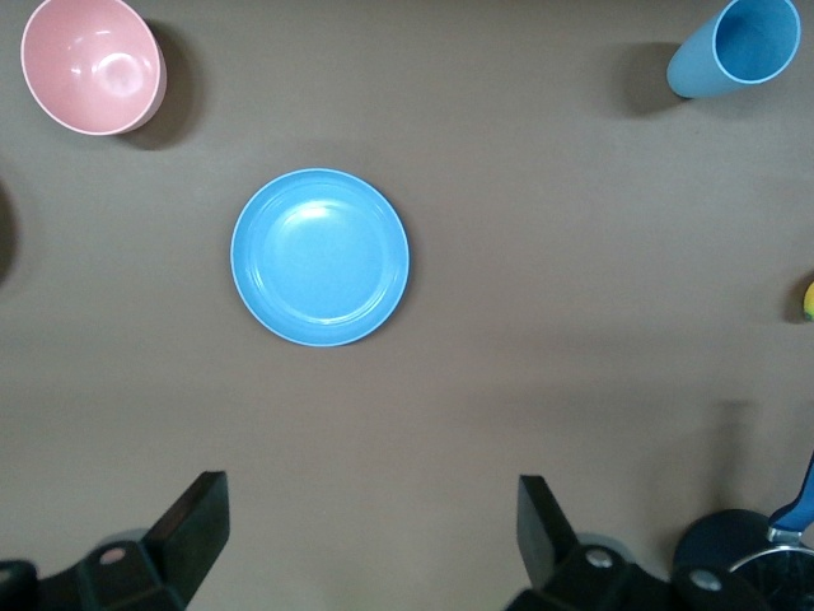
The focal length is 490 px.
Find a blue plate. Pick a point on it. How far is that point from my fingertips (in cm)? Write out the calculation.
Where the fingertips would meet: pixel (377, 486), depth: about 16.4 cm
Blue plate: pixel (319, 259), depth: about 56.6 cm
Ahead = object depth - fingertip depth = 56.6 - 16.4 = 40.2 cm
Right of the fingertips: about -9.3 cm
Down from the fingertips: about -11.5 cm
Total distance = sqrt(ahead^2 + right^2 + down^2) = sqrt(40.2^2 + (-9.3)^2 + (-11.5)^2) = 42.8 cm
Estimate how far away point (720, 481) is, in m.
0.63
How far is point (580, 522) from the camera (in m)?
0.63
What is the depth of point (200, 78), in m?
0.54
